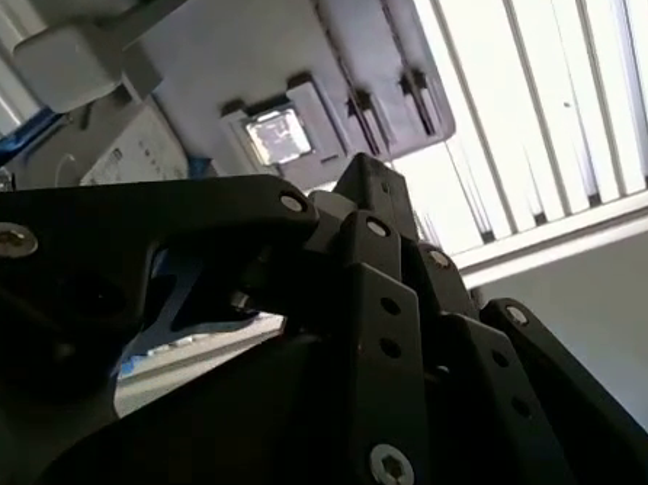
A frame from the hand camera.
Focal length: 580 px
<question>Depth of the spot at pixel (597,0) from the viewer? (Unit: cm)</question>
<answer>roughly 32.0 centimetres</answer>
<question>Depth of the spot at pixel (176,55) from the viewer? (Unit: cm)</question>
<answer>roughly 34.7 centimetres</answer>
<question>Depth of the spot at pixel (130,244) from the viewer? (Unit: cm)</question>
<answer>roughly 8.3 centimetres</answer>
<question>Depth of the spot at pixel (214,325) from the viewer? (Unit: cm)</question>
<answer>roughly 10.5 centimetres</answer>
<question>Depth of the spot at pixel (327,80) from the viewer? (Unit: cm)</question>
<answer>roughly 34.9 centimetres</answer>
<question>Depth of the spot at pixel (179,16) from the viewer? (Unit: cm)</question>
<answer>roughly 33.3 centimetres</answer>
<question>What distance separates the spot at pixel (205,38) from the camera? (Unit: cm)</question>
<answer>roughly 34.0 centimetres</answer>
